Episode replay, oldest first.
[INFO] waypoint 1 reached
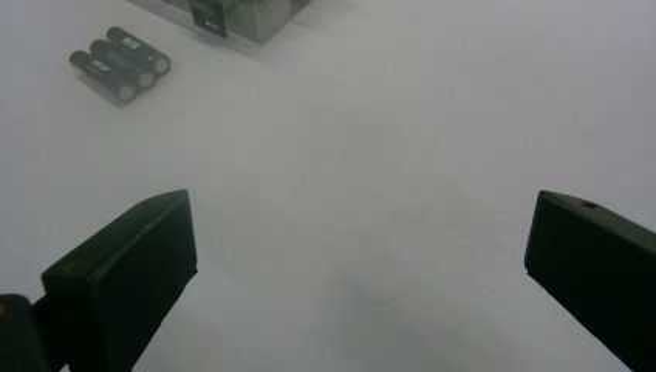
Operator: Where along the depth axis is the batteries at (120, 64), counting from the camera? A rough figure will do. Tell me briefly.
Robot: Around 0.21 metres.
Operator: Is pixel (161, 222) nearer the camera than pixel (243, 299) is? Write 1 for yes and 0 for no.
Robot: 1
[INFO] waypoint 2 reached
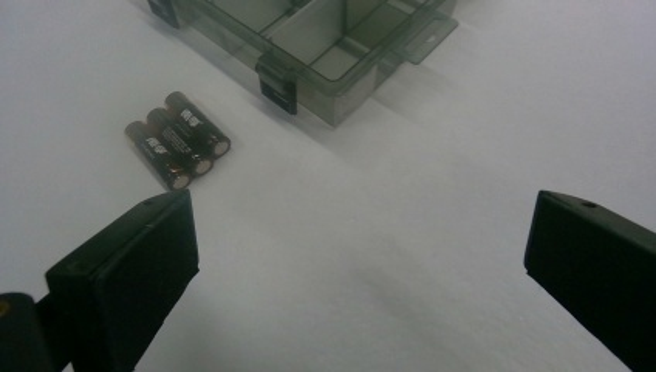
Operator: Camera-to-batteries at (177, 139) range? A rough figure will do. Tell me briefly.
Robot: Depth: 0.19 metres.
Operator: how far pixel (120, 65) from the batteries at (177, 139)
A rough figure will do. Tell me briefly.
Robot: Best guess: 0.09 metres.
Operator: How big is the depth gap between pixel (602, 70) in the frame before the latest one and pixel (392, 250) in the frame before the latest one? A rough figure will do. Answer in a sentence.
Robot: The gap is 0.06 metres.
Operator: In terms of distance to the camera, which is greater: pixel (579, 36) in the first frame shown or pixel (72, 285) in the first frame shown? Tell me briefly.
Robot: Looks like pixel (579, 36) in the first frame shown.
